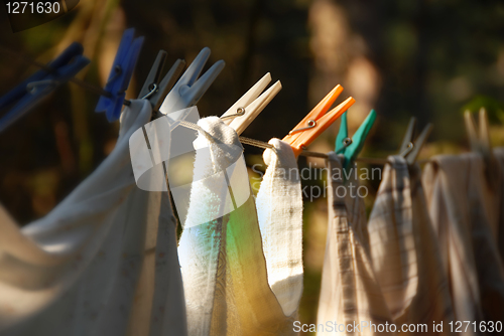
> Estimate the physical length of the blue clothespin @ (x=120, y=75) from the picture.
2.7 inches.
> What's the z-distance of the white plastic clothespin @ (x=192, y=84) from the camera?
18.7 inches.
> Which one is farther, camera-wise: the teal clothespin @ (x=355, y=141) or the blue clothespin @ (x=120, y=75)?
The teal clothespin.
